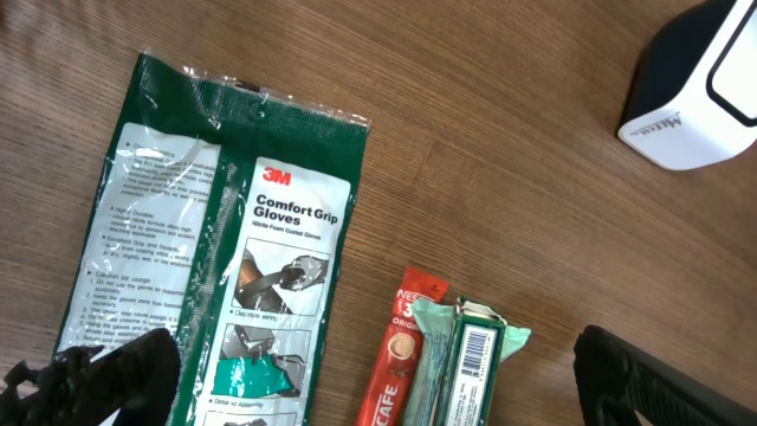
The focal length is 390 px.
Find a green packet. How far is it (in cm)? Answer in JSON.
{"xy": [227, 191], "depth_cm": 21.5}
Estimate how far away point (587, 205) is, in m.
0.323
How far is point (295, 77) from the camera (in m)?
0.246
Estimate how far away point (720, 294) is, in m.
0.377
